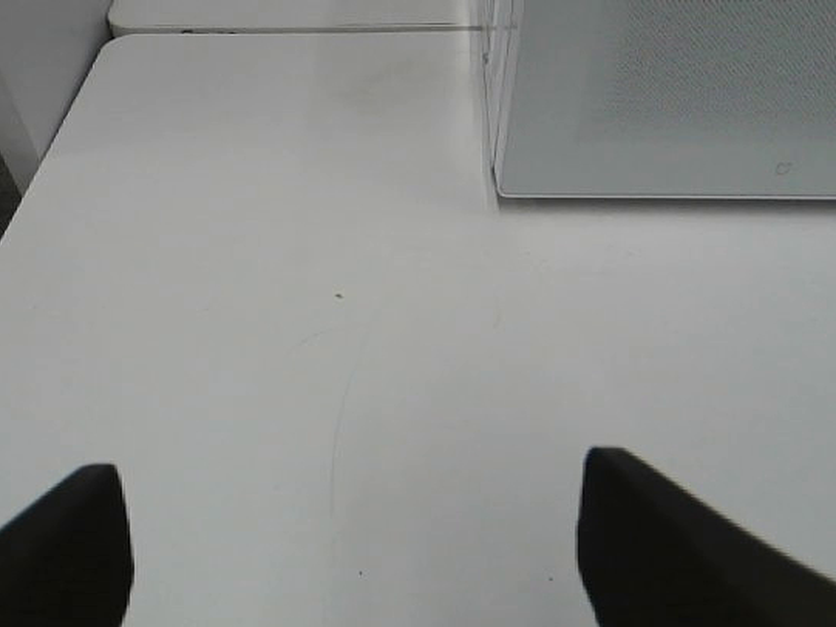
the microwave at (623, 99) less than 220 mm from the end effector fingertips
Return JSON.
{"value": false}

